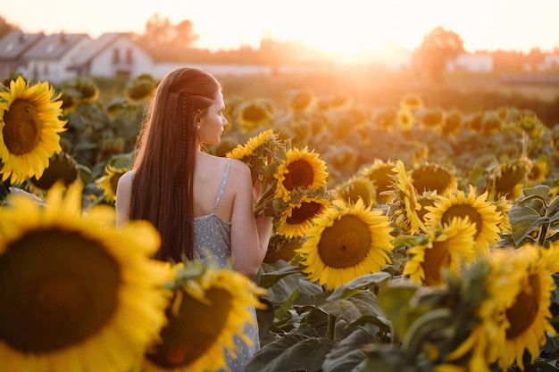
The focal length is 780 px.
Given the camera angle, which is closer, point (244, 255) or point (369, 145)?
point (244, 255)

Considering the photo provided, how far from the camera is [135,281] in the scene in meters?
1.07

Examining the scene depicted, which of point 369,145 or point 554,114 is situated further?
point 554,114

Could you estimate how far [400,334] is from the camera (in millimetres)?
1151

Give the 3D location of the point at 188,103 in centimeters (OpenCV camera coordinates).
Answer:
(-29, -27, 252)

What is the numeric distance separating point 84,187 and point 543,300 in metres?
3.71

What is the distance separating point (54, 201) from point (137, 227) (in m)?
0.12

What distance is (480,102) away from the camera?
19891 mm

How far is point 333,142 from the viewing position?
9500 mm

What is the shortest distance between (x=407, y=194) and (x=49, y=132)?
1391 mm

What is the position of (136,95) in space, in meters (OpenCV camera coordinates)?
(-1.39, -0.88, 7.55)

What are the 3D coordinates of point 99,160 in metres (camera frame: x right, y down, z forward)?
(-1.54, -0.22, 6.68)

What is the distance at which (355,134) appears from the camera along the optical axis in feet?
32.7

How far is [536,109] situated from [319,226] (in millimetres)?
16184

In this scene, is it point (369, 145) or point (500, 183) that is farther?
point (369, 145)

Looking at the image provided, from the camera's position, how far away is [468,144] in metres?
11.0

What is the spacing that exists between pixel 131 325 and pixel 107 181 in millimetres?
2969

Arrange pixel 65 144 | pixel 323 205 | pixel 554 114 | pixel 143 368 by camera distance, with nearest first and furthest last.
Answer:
pixel 143 368 → pixel 323 205 → pixel 65 144 → pixel 554 114

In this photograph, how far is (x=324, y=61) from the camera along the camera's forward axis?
52250mm

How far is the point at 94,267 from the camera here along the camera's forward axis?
42.4 inches

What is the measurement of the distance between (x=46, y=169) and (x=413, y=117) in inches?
306

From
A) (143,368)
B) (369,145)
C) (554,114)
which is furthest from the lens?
(554,114)

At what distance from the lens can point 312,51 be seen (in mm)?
53906
